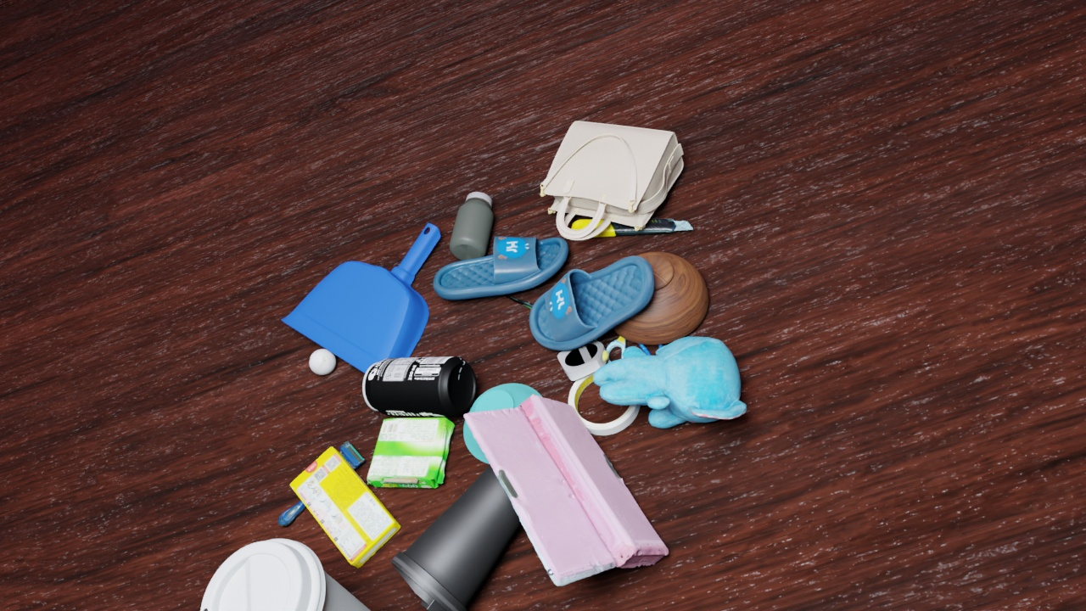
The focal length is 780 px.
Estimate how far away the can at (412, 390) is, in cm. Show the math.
Opposite edges: (362, 387), (477, 387)
Real span: about 15.9 cm
Apparent span = 477 - 362 = 115 px
Distance = focal length * real span / apparent span = 780 * 15.9 / 115 = 107.8 cm
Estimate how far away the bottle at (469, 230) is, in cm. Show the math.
Opposite edges: (482, 192), (464, 260)
Real span: about 11.2 cm
Apparent span = sqrt((482 - 464)^2 + (260 - 192)^2) = 70 px
Distance = focal length * real span / apparent span = 780 * 11.2 / 70 = 124.8 cm
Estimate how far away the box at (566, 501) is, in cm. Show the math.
Opposite edges: (528, 397), (621, 567)
Real span: about 22.2 cm
Apparent span = sqrt((621 - 528)^2 + (567 - 397)^2) = 194 px
Distance = focal length * real span / apparent span = 780 * 22.2 / 194 = 89.3 cm
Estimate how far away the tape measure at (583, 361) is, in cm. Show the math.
Opposite edges: (559, 364), (605, 350)
Real span: about 6.4 cm
Apparent span = sqrt((605 - 559)^2 + (364 - 350)^2) = 48 px
Distance = focal length * real span / apparent span = 780 * 6.4 / 48 = 104.0 cm
